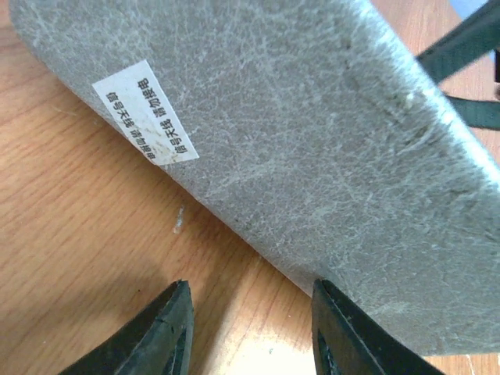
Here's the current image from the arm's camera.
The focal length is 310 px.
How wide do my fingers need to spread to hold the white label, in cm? Looks like 2.6 centimeters.
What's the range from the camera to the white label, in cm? Somewhere near 7.3 centimeters.
